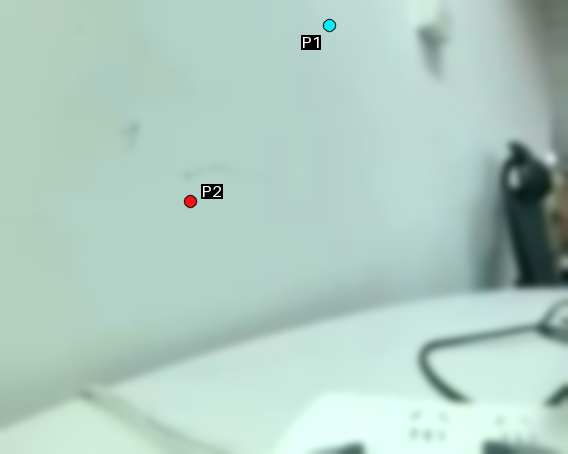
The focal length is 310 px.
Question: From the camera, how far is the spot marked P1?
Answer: It's 17.8 in away.

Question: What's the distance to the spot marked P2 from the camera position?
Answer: Its depth is about 13.4 in.

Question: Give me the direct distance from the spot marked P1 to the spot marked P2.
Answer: Estimated: 13.0 in.

